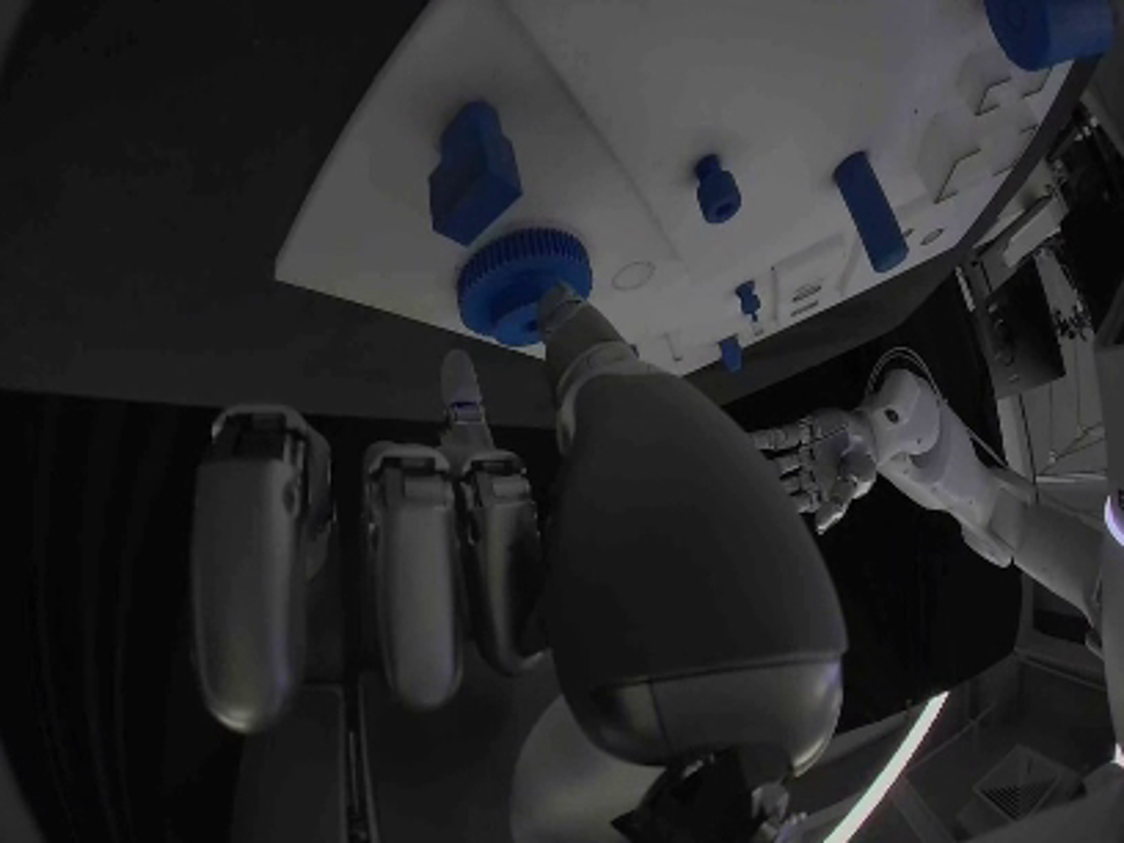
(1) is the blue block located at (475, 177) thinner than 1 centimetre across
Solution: No
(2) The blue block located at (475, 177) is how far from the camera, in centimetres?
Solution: Roughly 8.1 centimetres from the viewpoint.
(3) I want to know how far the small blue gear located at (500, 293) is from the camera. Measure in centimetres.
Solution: Estimated at 14.8 centimetres.
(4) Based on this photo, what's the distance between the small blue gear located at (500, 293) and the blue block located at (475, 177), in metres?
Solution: They're about 0.068 metres apart.
